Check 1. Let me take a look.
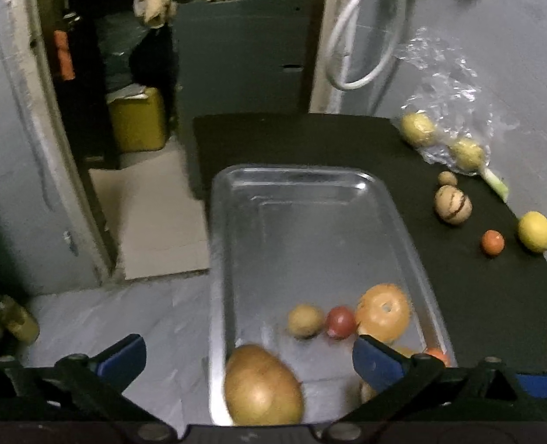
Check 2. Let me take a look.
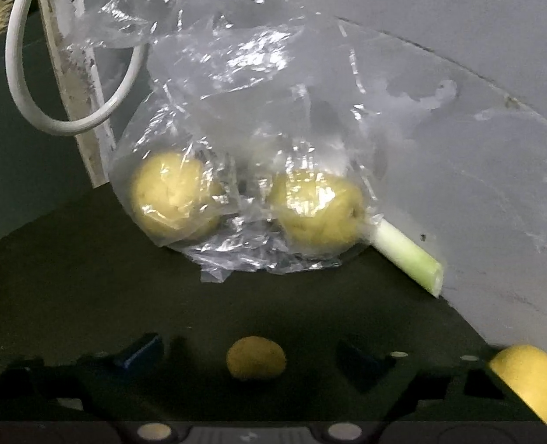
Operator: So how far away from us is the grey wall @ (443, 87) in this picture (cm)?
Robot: ~15.1 centimeters
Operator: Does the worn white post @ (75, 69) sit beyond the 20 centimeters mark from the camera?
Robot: yes
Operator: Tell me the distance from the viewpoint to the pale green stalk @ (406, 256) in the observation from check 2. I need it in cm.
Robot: ~20.7 centimeters
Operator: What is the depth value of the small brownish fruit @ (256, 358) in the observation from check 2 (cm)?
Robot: ~14.8 centimeters
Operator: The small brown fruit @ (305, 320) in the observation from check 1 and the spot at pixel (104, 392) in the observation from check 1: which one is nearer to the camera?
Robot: the spot at pixel (104, 392) in the observation from check 1
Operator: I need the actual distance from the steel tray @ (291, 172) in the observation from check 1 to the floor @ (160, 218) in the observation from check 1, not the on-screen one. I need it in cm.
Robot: ~108.8 centimeters
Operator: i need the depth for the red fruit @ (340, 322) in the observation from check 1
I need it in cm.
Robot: ~24.7 centimeters
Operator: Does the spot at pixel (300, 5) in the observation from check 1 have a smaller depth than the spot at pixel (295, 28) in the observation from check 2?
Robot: no
